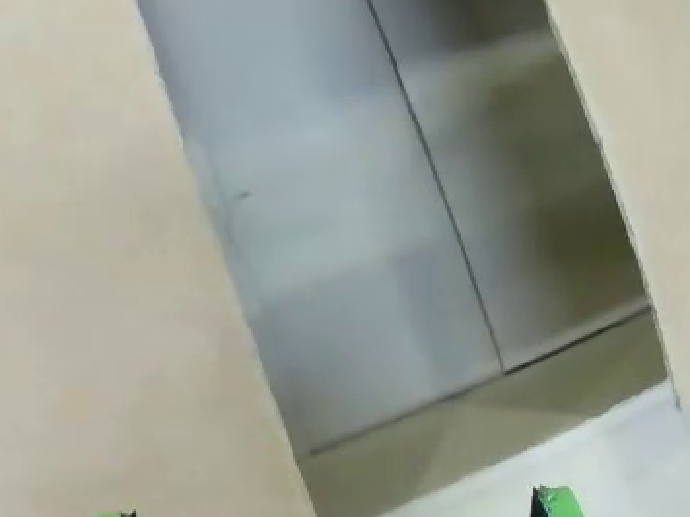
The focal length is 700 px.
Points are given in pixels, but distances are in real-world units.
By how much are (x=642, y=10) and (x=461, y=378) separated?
0.217 m

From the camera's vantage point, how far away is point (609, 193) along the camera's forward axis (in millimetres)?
423

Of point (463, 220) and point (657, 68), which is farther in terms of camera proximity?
point (463, 220)

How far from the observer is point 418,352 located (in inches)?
14.26

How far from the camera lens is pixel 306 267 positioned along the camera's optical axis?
343 mm

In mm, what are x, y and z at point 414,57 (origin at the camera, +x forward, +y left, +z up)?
(376, -40, 110)

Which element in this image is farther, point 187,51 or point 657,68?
point 187,51

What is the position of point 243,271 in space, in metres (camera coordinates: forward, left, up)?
(0.332, 0.048, -0.006)

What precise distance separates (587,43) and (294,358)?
0.202 m

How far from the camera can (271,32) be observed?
345 millimetres

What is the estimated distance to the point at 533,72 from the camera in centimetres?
40.8

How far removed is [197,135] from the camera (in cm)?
32.8

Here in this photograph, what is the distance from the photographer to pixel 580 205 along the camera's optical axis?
1.357ft

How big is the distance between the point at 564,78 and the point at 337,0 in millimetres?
152

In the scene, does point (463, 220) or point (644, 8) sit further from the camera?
point (463, 220)

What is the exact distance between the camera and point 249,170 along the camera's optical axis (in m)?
0.336

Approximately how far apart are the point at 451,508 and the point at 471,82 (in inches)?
9.41

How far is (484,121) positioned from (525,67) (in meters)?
0.050

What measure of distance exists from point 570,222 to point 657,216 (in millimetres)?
201

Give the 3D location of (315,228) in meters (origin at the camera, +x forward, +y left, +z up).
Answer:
(0.346, 0.014, 0.015)

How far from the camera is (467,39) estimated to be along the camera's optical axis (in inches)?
15.40
